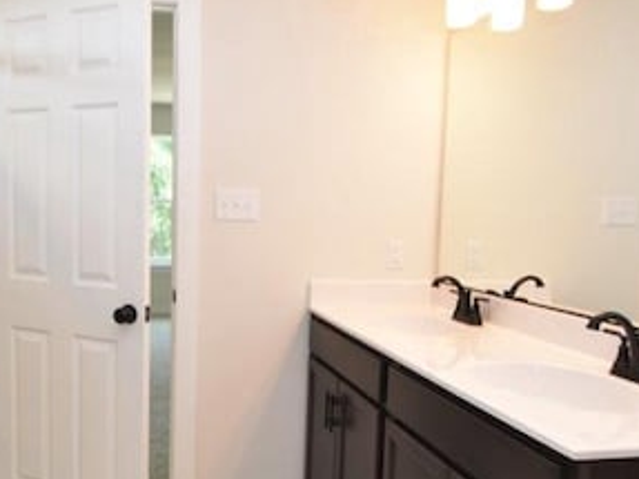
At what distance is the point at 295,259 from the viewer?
2433 mm

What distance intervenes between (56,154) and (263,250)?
0.87 meters

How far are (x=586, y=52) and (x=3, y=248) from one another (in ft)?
6.84

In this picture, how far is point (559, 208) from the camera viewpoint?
2038 mm

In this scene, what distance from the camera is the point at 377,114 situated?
2499mm

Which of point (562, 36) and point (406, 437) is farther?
point (562, 36)

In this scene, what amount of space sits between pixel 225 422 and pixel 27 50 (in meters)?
1.62

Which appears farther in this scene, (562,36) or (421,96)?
(421,96)

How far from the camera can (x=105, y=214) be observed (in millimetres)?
1939

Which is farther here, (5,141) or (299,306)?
(299,306)

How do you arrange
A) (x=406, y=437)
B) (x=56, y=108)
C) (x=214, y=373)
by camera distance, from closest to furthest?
1. (x=406, y=437)
2. (x=56, y=108)
3. (x=214, y=373)

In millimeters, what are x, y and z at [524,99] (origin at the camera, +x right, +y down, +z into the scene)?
(698, -491, 2199)

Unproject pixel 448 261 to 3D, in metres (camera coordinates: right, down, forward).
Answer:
(0.51, 0.09, 2.52)

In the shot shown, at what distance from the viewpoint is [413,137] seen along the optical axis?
2.55 m

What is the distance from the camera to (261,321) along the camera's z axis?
7.89ft

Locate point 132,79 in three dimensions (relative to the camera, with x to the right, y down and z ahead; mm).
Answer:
(-617, -522, 1867)

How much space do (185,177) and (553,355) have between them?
1400 mm

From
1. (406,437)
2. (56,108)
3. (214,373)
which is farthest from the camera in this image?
(214,373)

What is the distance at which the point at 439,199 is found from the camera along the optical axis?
2593mm

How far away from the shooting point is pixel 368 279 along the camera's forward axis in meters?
2.53

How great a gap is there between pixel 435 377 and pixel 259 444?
122 cm

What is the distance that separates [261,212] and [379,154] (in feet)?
1.82

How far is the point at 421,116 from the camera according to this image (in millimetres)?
2552
